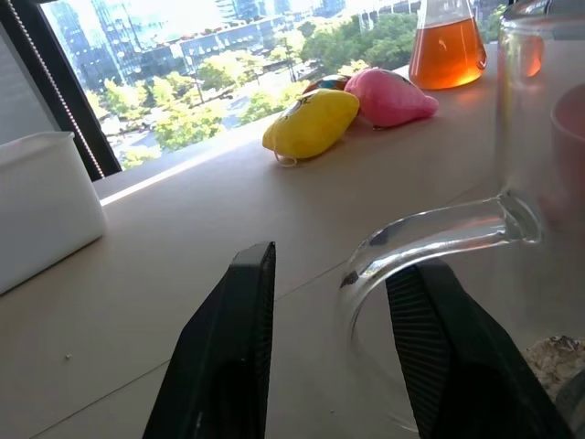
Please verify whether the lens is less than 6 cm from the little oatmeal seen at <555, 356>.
no
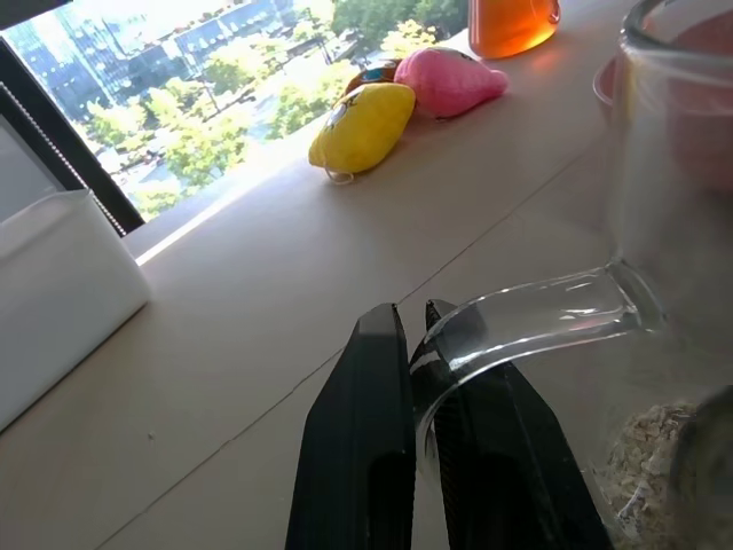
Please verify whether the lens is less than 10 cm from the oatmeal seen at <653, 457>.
no
